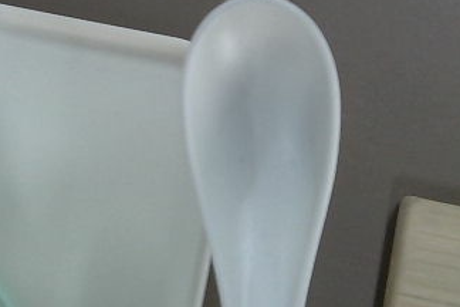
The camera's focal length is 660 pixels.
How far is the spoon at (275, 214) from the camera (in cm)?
16.4
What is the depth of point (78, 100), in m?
0.33
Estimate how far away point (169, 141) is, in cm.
32.6
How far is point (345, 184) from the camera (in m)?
0.32
